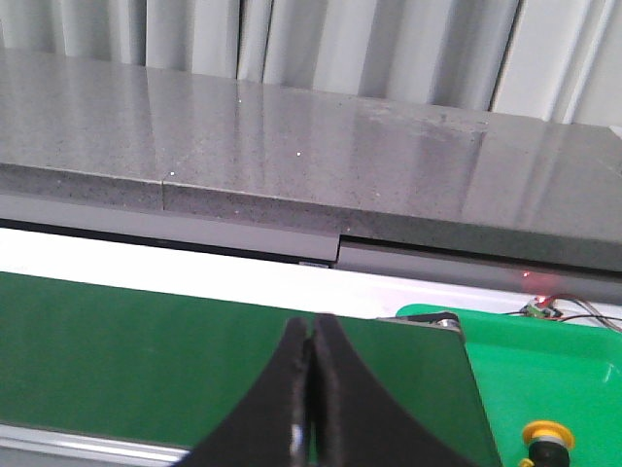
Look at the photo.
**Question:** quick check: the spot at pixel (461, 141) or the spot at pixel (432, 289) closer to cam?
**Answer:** The spot at pixel (432, 289).

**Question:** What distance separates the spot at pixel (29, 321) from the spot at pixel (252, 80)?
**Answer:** About 82.1 centimeters.

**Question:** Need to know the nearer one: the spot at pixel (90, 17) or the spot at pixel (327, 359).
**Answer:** The spot at pixel (327, 359).

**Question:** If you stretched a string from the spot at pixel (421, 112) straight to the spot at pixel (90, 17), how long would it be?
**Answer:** About 76.1 centimeters.

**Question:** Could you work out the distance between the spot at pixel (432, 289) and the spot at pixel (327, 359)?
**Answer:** About 54.1 centimeters.

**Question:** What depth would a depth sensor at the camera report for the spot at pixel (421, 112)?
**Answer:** About 102.0 centimeters.

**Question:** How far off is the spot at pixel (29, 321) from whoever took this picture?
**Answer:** About 38.1 centimeters.

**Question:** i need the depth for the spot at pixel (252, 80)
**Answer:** About 109.1 centimeters.

